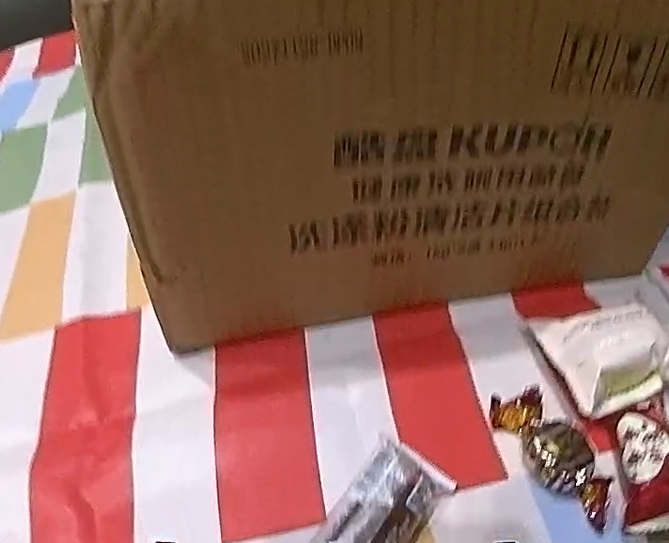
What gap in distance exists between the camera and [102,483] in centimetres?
18.9

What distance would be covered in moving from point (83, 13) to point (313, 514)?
169 mm

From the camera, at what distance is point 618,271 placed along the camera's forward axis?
260mm

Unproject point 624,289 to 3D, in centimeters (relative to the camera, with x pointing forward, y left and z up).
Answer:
(26.1, -14.2, -0.3)

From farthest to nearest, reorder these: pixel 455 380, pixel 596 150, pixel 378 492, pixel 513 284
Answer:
pixel 513 284 → pixel 455 380 → pixel 596 150 → pixel 378 492

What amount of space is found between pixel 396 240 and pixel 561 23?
9.8cm

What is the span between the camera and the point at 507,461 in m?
0.196

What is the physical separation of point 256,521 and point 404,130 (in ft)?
0.450

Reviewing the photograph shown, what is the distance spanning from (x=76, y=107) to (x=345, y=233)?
30.7cm

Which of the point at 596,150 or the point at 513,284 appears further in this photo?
the point at 513,284

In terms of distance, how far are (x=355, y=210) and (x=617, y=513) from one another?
0.472 feet

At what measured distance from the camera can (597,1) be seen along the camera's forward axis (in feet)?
0.495

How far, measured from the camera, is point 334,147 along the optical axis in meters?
0.175

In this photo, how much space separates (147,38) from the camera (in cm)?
13.5

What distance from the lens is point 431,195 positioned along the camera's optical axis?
0.198m

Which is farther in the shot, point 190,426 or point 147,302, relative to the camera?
point 147,302

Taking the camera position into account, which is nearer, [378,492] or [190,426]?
[378,492]

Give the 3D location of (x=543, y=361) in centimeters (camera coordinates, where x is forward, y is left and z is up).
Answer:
(22.9, -8.8, -3.5)

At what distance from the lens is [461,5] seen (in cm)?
14.7

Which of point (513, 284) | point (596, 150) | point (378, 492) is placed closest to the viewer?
point (378, 492)

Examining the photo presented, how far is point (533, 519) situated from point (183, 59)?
0.182 meters

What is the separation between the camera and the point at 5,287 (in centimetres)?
26.5

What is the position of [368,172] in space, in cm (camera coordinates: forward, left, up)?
(18.5, -1.1, 3.2)
